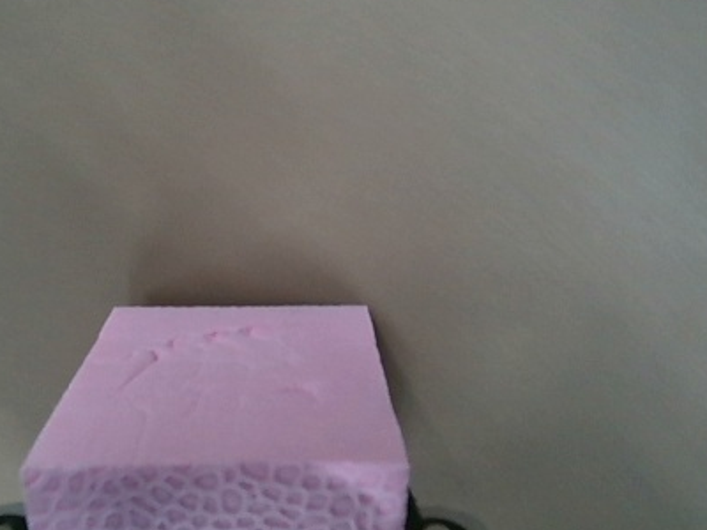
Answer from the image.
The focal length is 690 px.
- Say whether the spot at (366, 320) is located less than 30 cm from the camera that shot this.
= yep
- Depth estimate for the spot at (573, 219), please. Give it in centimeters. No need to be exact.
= 16
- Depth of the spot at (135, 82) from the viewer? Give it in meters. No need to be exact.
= 0.15
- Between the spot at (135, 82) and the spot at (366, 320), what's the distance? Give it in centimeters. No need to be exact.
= 7
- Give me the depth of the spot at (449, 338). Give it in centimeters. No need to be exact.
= 17
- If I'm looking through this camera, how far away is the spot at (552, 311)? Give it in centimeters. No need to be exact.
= 16
